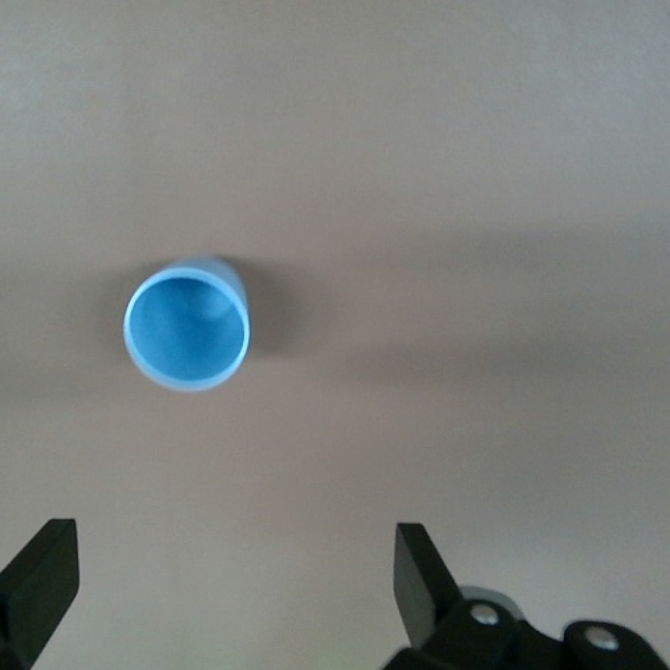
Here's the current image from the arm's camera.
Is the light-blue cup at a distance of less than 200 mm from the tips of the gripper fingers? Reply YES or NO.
NO
